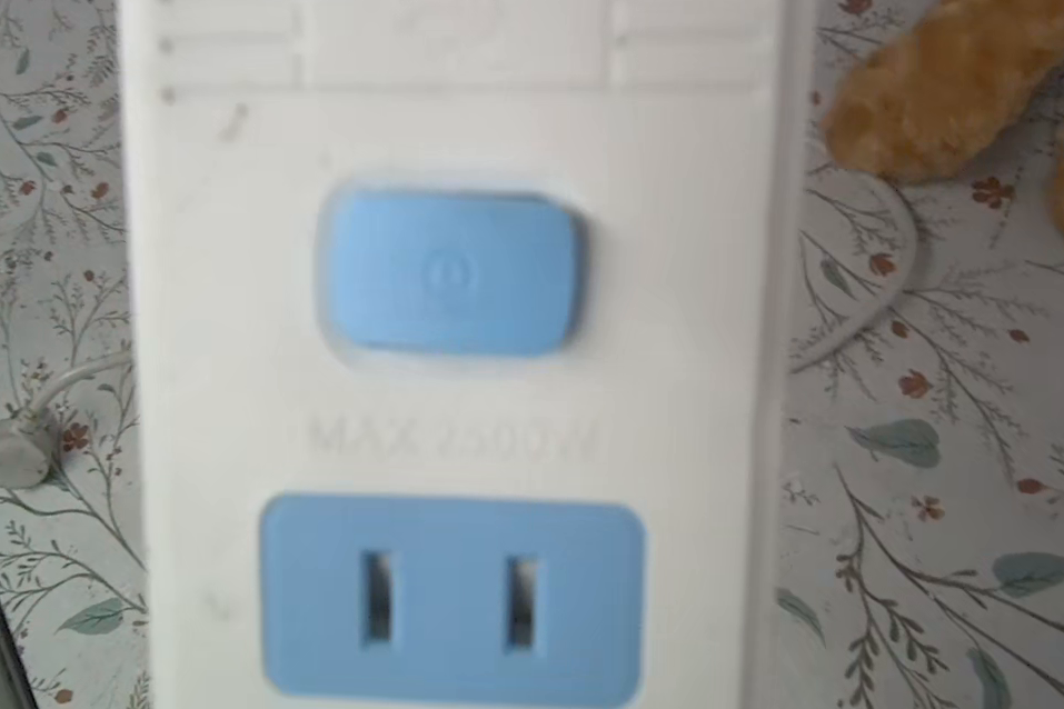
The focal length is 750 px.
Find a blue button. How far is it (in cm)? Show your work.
Pixel: (449, 268)
Opposite edges: (324, 267), (579, 278)
Apparent span = √((579 - 324)² + (278 - 267)²) = 255 px
True span ≈ 2.1 cm
Depth = focal length × true span / apparent span = 750 × 2.1 / 255 = 6.2 cm
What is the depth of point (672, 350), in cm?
6.1
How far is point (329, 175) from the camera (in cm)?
6.1
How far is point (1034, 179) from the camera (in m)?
0.344
